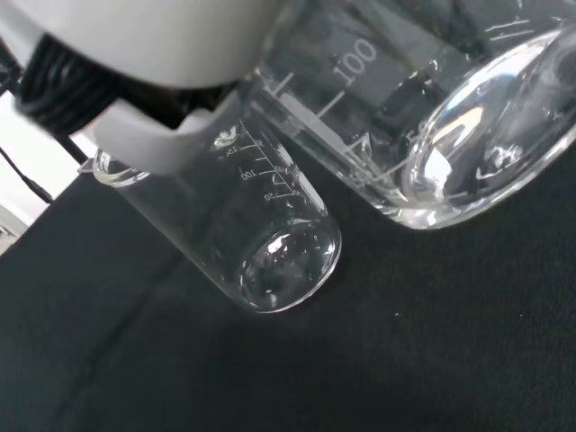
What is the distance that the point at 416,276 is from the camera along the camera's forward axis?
22.3 cm

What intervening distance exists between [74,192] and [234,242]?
29.9cm

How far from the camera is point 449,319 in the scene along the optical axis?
0.662ft

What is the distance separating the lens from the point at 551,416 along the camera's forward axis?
162mm

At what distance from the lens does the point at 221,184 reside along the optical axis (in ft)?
0.724

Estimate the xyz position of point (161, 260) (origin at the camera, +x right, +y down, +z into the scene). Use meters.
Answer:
(-0.079, 0.027, 0.335)

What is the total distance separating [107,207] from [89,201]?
36 millimetres

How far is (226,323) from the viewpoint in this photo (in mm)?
265

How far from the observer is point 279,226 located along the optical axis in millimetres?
247

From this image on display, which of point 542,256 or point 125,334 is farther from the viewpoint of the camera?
point 125,334

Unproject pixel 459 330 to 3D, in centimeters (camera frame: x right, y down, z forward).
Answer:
(6.0, 4.1, 19.7)

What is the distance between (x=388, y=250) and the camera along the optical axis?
24.0 centimetres

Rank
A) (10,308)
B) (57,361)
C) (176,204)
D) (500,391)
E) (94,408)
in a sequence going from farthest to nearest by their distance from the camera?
1. (10,308)
2. (57,361)
3. (94,408)
4. (176,204)
5. (500,391)

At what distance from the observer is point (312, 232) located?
25.4cm

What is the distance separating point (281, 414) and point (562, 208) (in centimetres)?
13.2

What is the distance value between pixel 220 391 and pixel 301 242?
74 millimetres

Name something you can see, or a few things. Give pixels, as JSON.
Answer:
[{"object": "held beaker", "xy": [450, 118]}, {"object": "standing beaker", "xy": [262, 238]}]

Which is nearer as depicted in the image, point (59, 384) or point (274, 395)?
point (274, 395)
